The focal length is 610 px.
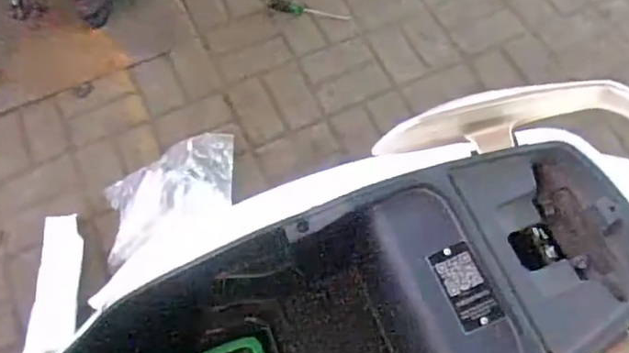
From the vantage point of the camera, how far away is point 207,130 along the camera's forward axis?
1631 millimetres

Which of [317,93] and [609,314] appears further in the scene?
[317,93]

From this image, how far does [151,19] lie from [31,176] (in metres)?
0.628

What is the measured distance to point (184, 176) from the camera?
1.507 meters

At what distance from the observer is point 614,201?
58.5cm

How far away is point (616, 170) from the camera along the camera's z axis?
2.115ft

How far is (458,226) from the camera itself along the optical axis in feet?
1.995

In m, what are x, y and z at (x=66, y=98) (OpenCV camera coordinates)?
(-0.654, -0.206, 1.606)

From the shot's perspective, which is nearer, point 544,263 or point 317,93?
point 544,263

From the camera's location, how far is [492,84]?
164.2 centimetres

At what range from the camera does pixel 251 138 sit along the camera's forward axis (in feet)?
5.274

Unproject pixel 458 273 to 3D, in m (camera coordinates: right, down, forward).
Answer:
(0.141, 0.095, 0.593)

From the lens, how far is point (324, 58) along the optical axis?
170.8 centimetres

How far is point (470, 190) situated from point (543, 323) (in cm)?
14.5

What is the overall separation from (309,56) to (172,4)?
485 millimetres

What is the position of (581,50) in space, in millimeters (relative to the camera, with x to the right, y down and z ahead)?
(753, -354, 1700)

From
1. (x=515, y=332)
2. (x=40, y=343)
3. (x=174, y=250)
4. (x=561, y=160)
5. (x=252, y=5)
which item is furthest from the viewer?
(x=252, y=5)

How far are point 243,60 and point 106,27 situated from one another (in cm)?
46.7

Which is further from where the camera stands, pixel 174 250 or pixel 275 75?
pixel 275 75

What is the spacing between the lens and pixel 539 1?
1792mm

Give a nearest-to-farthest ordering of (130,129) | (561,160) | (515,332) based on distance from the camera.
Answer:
(515,332) → (561,160) → (130,129)

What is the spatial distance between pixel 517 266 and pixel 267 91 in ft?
3.871

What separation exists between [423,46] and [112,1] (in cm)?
95.8
